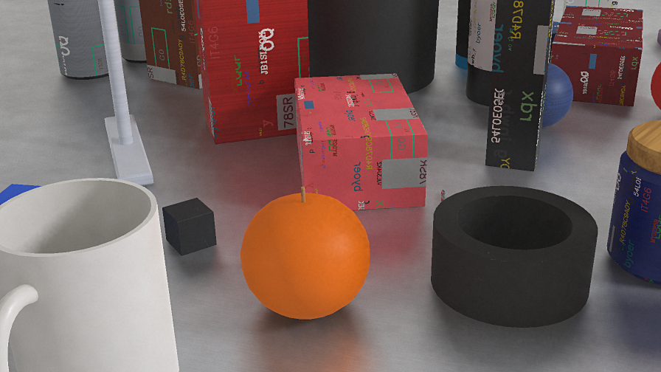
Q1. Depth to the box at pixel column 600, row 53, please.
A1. Around 83.7 centimeters.

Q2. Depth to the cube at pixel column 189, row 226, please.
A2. Around 58.0 centimeters.

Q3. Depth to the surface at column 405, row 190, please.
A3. Around 64.1 centimeters.

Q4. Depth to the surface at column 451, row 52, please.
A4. Around 104.7 centimeters.

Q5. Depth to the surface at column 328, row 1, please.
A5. Around 83.9 centimeters.

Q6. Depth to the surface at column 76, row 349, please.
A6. Around 39.6 centimeters.

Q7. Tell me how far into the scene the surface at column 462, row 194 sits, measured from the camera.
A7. Around 56.2 centimeters.

